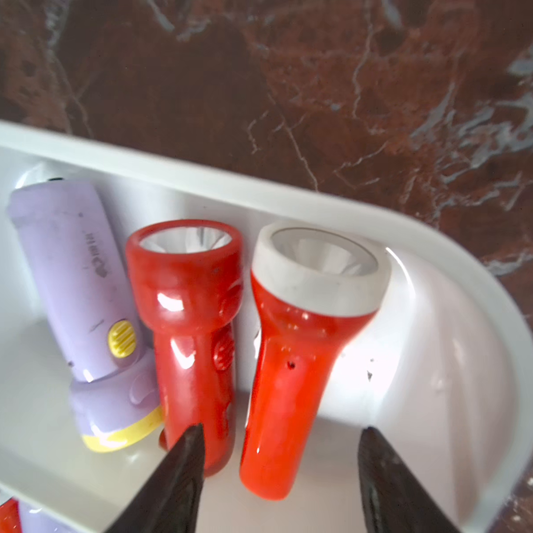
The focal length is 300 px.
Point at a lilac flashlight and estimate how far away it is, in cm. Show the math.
Pixel: (56, 212)
Opposite edges: (47, 181), (133, 442)
Span in the image = √((133 − 47)² + (442 − 181)²) = 275 px
Actual span ≈ 12.0 cm
Depth = focal length × actual span / span in the image = 300 × 12.0 / 275 = 13.1 cm
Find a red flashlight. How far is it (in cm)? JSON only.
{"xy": [183, 256], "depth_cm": 10.9}
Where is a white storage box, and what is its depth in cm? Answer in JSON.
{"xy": [5, 424], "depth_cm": 16.9}
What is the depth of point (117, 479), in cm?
15.8
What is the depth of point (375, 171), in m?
0.12
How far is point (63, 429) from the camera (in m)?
0.17
